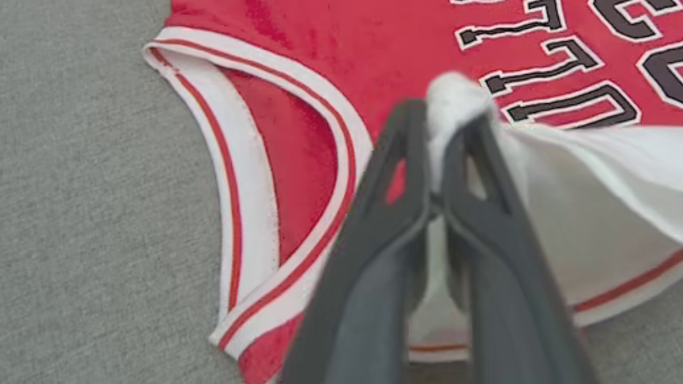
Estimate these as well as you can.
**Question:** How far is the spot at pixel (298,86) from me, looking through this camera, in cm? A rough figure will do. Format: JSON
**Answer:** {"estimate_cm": 30}

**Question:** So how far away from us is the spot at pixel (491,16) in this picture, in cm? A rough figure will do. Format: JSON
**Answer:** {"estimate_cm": 32}

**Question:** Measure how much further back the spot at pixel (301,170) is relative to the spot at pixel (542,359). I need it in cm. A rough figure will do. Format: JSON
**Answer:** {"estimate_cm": 21}

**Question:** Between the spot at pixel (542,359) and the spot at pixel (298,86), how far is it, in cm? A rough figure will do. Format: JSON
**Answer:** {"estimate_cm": 24}

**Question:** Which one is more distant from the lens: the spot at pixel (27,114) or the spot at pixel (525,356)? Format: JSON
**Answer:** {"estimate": "spot at pixel (27,114)"}

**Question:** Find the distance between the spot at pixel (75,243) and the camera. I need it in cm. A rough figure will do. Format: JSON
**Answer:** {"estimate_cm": 27}

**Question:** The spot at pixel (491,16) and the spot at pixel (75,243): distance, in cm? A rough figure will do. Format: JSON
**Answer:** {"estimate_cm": 22}

